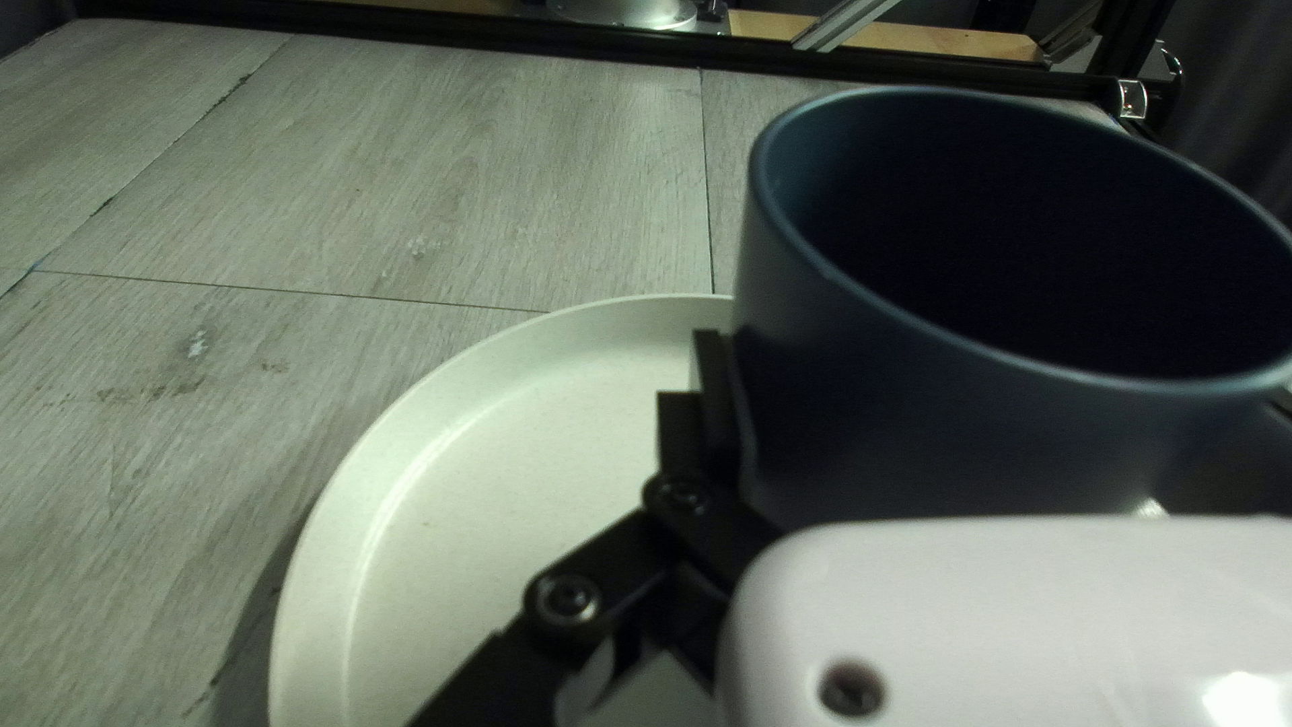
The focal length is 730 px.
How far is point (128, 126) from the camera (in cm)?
41.9
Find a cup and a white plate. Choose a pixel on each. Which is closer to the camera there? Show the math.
Cup: pixel (1011, 326), depth ≈ 15.9 cm
White plate: pixel (500, 465), depth ≈ 25.5 cm
Comparison: 15.9 < 25.5
Closer to the camera: cup
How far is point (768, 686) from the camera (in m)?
0.067
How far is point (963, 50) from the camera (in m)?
0.617
